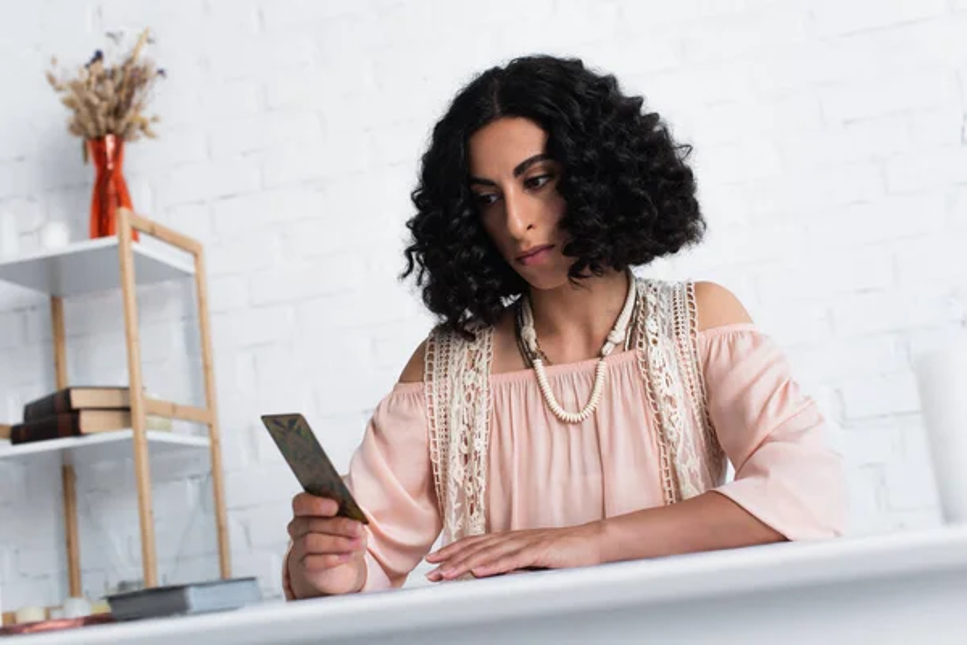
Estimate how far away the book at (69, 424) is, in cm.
254.9
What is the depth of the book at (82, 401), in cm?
254.6
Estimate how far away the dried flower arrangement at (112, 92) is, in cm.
272.5
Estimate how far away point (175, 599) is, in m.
1.040
